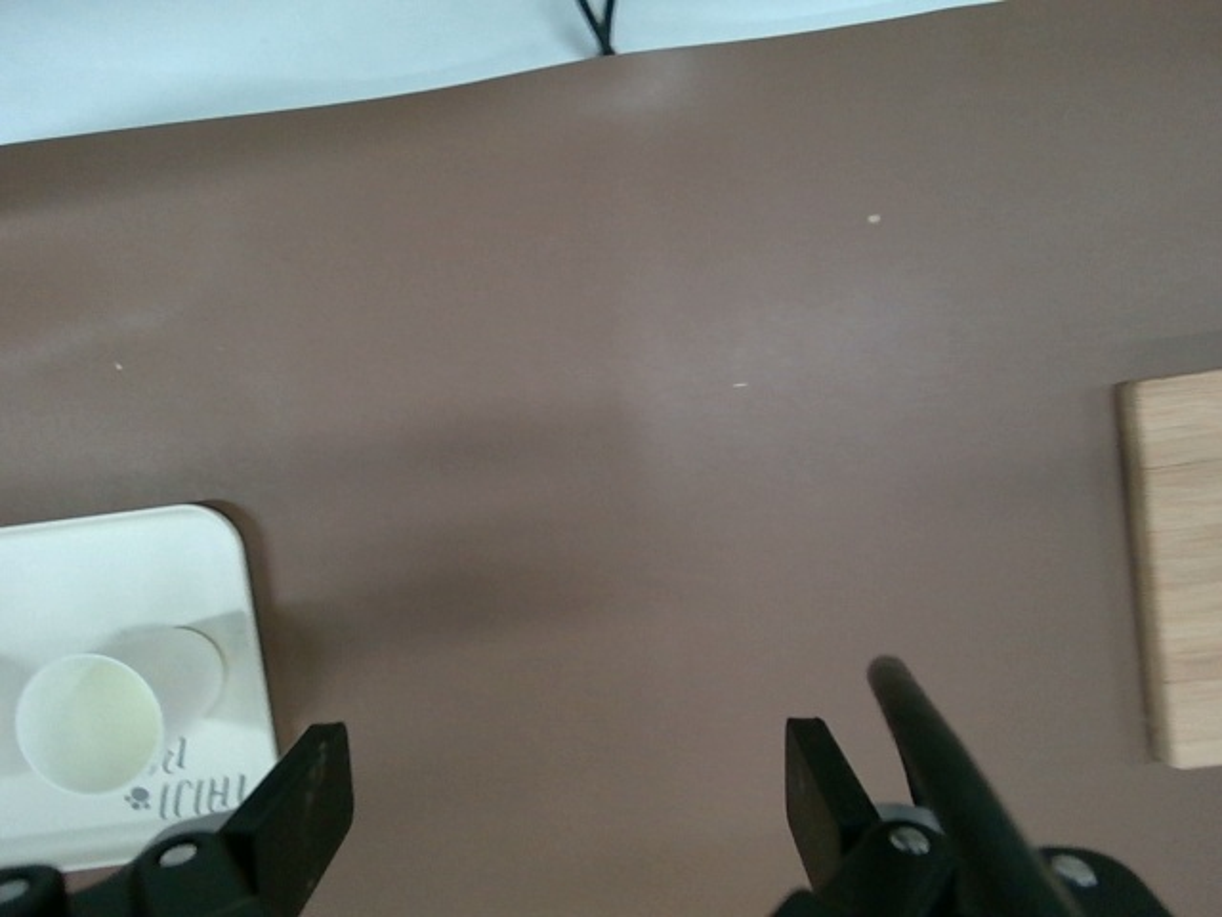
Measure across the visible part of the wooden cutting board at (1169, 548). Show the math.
Real span: about 23.7 cm
Opposite edges: (1169, 377), (1169, 765)
Span in the image = 765 - 377 = 388 px
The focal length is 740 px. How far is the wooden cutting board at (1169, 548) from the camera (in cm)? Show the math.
Depth = focal length * real span / span in the image = 740 * 23.7 / 388 = 45.2 cm
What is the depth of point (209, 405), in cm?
45.2
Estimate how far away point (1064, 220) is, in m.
0.44
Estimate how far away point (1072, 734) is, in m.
0.46
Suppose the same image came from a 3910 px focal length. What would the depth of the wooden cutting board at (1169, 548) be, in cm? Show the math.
Depth = focal length * real span / span in the image = 3910 * 23.7 / 388 = 238.8 cm
